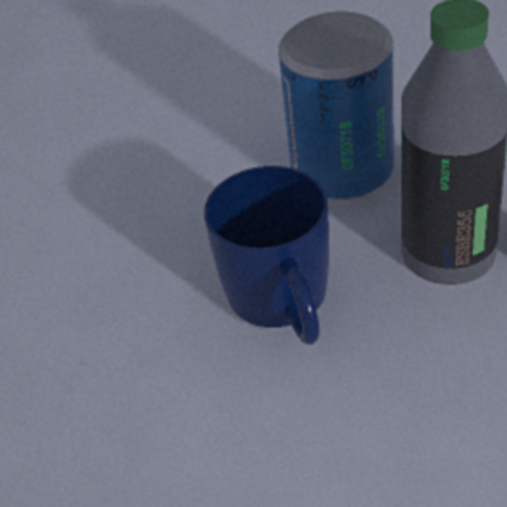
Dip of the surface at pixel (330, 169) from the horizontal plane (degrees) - 90°
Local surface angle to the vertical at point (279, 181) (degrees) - 1°
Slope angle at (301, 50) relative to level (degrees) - 0°
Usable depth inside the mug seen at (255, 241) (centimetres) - 7.2 cm
